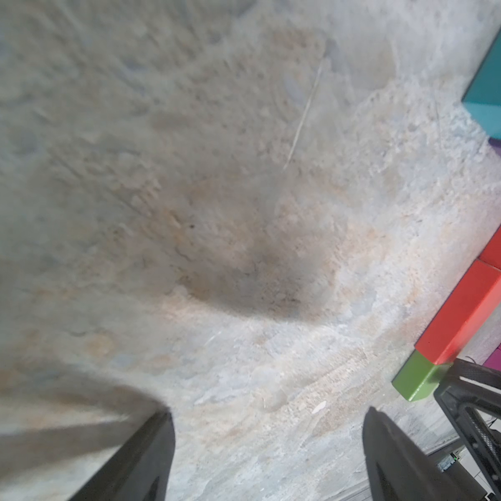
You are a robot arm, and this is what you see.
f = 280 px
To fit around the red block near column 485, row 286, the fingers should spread 0.026 metres.
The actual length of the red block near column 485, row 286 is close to 0.059 metres.
